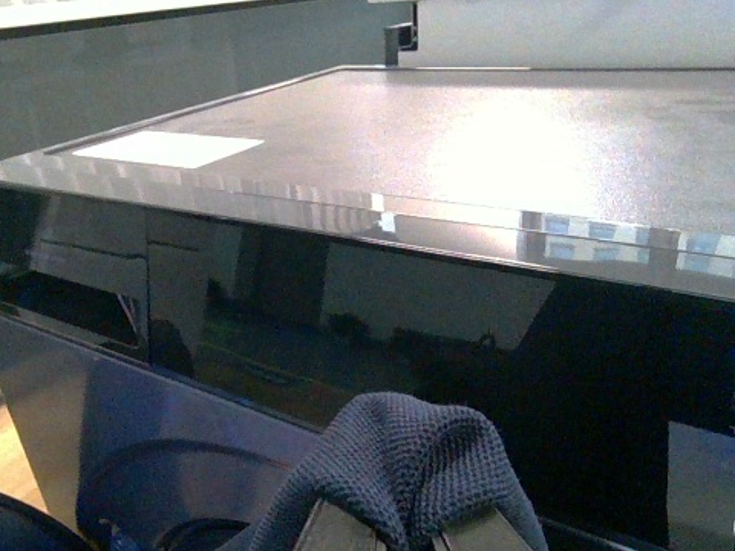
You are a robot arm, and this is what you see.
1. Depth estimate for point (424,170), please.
33.2 centimetres
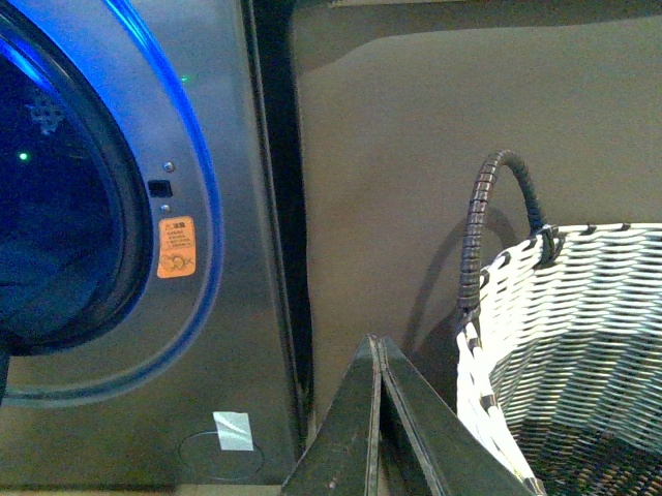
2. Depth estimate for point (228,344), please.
42.1 centimetres
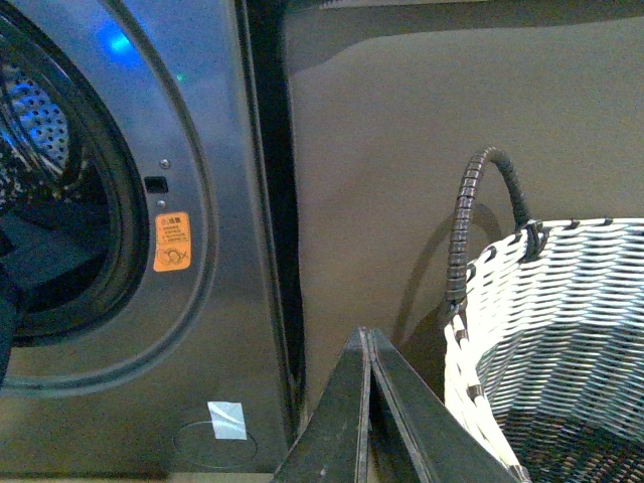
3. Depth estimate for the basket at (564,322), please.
39.2 centimetres
